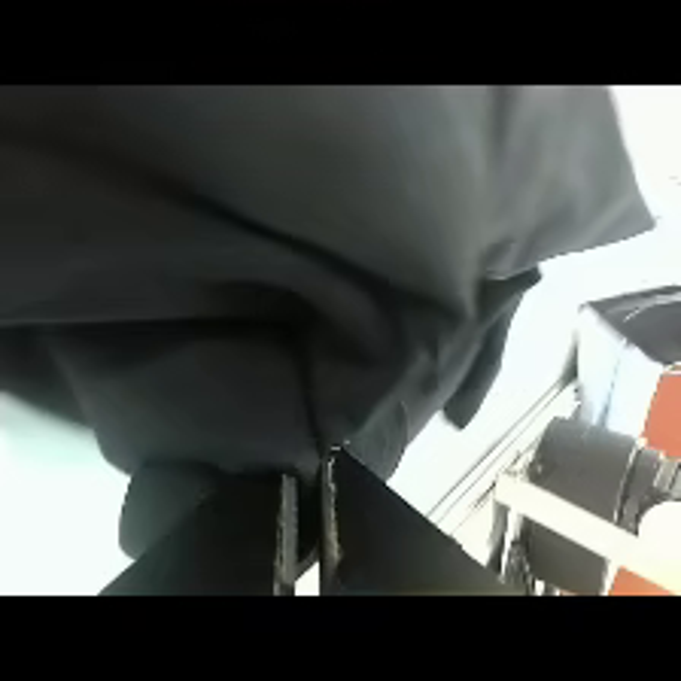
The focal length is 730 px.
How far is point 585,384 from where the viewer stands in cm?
75.5

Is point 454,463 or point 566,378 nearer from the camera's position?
point 454,463

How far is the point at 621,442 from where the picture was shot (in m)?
0.649

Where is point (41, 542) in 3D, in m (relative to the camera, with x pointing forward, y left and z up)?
(0.192, 0.073, -0.050)

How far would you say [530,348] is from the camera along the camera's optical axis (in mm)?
573

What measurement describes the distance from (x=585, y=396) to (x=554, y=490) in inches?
6.27

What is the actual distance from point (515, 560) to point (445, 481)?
22.1 cm

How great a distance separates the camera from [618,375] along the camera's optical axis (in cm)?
75.0

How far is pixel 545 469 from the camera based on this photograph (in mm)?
655

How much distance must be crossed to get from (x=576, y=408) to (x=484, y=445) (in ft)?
0.862

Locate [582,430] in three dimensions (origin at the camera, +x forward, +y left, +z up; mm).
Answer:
(667, -242, -71)

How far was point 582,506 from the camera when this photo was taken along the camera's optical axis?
24.85 inches

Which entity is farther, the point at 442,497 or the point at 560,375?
the point at 560,375

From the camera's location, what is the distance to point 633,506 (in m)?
0.645

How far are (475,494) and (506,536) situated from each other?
0.360 feet

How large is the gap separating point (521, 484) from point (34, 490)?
469mm

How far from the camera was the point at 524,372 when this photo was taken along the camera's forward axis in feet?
1.904

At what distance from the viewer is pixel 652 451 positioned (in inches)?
25.60

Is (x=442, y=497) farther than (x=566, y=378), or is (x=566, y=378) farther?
(x=566, y=378)

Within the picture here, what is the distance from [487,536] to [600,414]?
0.244 metres

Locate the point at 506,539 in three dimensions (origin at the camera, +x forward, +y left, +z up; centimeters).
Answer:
(63.0, -16.3, -16.2)
